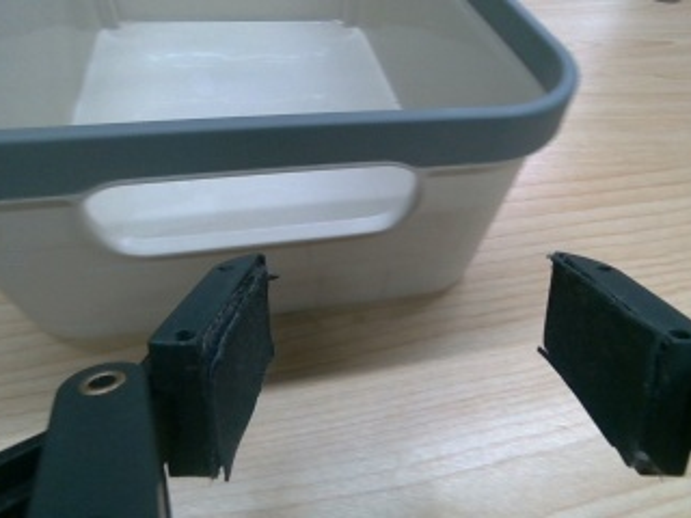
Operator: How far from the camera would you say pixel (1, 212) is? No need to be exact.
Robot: 11 cm
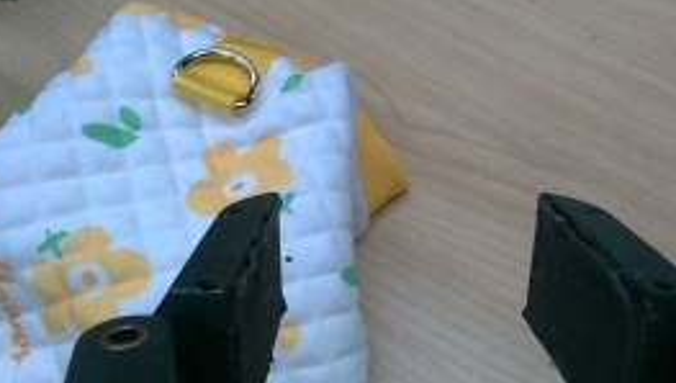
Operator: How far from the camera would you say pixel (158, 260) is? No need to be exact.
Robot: 14 cm
